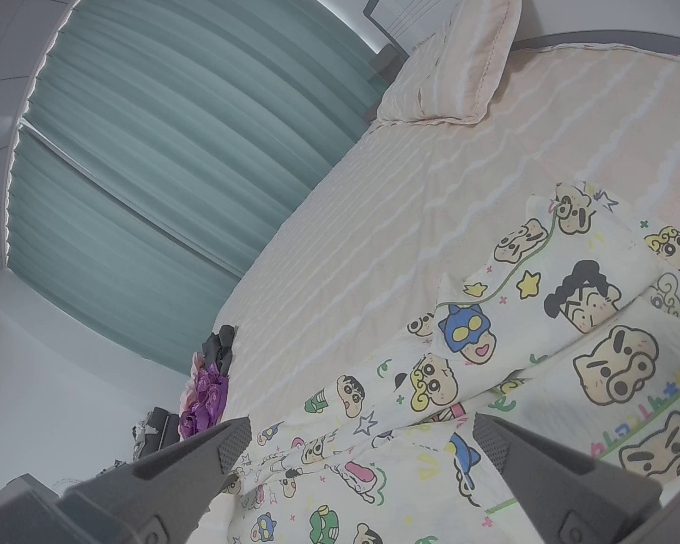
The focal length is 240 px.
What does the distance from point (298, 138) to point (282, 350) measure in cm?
137.3

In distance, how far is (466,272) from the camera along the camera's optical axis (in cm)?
22.6

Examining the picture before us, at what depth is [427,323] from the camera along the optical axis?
22.2cm

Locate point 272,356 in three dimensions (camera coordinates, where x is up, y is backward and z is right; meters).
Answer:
(-0.175, -0.476, -0.144)

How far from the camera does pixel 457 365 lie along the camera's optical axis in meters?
0.153

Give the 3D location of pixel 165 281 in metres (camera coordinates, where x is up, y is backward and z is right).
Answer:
(-0.041, -1.706, -1.415)

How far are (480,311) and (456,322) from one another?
22 millimetres

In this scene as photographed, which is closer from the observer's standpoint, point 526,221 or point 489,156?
point 526,221

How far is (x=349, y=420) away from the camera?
224 mm

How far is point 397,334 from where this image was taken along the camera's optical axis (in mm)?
240

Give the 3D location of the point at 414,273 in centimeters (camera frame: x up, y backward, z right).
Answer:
(-0.1, -28.8, 9.1)

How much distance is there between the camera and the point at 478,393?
0.138 meters

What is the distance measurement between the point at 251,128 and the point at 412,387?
1.620 meters

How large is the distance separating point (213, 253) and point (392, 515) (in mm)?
1860

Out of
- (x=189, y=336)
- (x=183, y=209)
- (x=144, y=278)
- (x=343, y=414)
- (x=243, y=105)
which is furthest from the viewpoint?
(x=189, y=336)

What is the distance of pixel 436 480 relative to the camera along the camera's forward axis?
124 millimetres

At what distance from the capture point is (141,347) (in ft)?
6.419

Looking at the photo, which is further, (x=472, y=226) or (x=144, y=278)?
(x=144, y=278)

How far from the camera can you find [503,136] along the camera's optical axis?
29.5 cm

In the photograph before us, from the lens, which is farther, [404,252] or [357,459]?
[404,252]

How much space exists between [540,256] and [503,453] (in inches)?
6.11

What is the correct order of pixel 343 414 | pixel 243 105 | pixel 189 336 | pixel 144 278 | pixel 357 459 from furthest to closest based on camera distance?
pixel 189 336 → pixel 144 278 → pixel 243 105 → pixel 343 414 → pixel 357 459

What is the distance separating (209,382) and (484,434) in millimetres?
764
